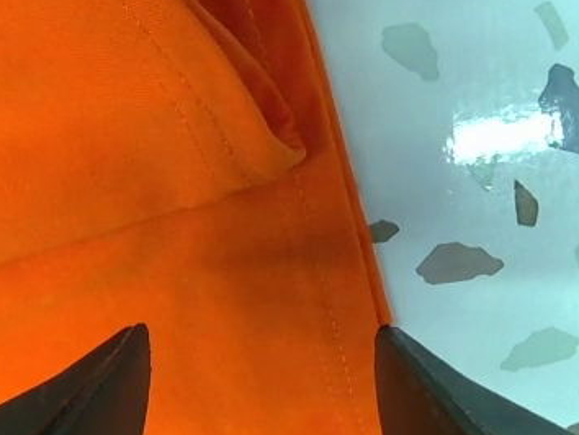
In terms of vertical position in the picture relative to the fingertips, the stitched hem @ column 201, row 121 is further up.
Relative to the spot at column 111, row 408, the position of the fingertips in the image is higher.
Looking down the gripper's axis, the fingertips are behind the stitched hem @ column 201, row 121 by 1.3 inches.
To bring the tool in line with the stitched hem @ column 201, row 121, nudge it left.
